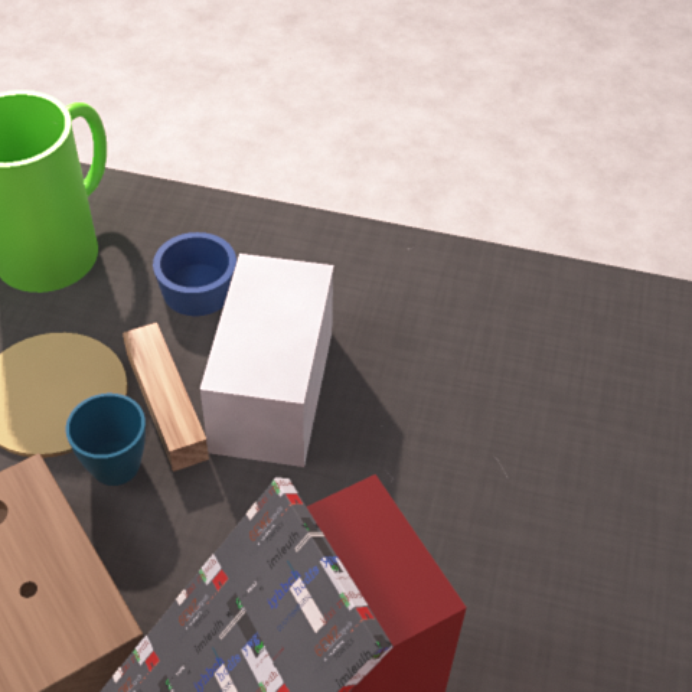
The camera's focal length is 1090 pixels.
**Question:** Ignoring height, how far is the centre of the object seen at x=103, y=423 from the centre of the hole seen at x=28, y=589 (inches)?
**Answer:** 4.3 inches

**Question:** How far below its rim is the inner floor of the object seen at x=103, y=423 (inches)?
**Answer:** 1.5 inches

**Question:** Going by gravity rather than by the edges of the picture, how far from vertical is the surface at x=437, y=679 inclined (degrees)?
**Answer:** 0 deg

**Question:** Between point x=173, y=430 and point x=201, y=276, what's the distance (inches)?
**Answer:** 5.7 inches

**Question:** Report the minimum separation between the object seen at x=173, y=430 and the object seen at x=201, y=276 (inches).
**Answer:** 1.0 inches

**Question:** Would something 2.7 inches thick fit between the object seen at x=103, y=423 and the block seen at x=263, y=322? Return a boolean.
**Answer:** false

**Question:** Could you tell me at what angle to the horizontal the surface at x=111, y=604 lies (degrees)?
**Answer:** 0 deg

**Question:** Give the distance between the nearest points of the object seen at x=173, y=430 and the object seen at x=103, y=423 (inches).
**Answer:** 0.4 inches

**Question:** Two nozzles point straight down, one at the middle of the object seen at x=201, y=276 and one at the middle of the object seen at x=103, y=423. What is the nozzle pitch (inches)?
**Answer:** 5.9 inches

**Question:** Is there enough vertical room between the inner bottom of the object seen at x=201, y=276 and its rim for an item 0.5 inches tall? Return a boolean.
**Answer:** true

